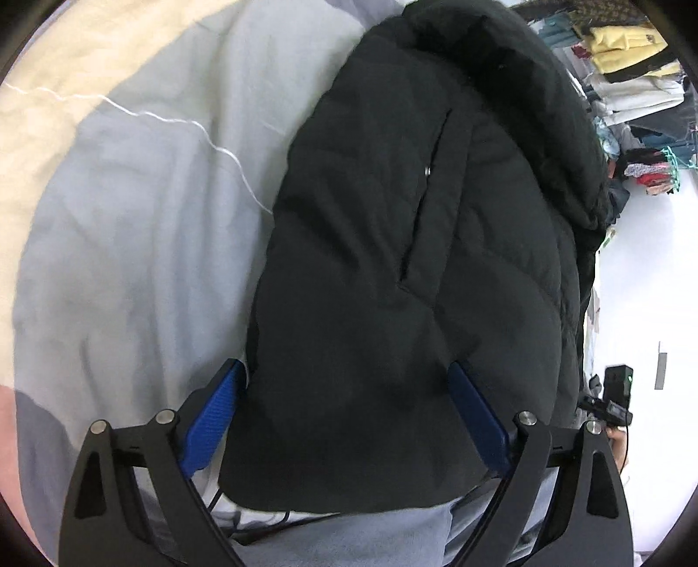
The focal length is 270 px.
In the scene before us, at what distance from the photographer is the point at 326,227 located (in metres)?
0.12

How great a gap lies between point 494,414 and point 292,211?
0.387ft

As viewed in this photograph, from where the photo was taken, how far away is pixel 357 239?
0.12 meters

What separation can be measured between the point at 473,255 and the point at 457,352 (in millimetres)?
67

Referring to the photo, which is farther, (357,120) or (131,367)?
(357,120)

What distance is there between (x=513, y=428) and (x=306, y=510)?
0.09 m

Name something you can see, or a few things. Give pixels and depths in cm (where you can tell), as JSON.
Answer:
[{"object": "thin white cord", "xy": [209, 140]}, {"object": "black padded coat", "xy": [414, 271], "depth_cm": 13.6}, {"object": "pale blue bedspread", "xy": [130, 244], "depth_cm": 9.4}]

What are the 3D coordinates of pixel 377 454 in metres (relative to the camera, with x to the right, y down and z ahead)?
(0.014, 0.073, 0.099)

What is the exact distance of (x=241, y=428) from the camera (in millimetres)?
98

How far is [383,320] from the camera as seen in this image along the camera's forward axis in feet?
0.39

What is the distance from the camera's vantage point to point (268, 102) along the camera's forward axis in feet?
0.42

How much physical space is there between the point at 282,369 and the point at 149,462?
0.218ft

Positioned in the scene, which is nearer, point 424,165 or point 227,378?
point 227,378

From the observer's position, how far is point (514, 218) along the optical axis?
187mm

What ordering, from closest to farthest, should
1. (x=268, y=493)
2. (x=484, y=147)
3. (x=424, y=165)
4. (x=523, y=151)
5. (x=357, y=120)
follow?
(x=268, y=493), (x=357, y=120), (x=424, y=165), (x=484, y=147), (x=523, y=151)

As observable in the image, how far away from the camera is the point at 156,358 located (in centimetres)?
9.6

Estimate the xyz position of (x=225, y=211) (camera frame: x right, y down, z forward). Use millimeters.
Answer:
(-58, -37, 117)

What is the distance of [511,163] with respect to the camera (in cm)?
20.2
